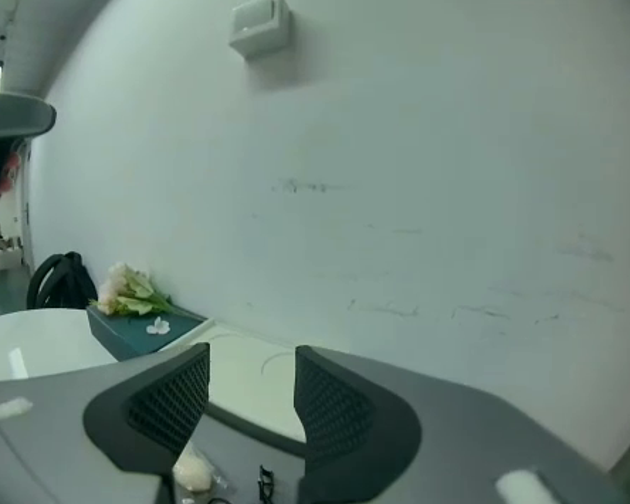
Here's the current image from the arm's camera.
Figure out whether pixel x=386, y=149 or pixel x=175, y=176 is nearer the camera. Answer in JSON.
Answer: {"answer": "pixel x=386, y=149"}
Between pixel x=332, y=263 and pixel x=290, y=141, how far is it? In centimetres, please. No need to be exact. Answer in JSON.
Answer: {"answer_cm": 18}
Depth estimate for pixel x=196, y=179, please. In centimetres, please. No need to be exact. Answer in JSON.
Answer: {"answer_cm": 32}
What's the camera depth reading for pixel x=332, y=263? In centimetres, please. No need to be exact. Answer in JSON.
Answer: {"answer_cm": 29}
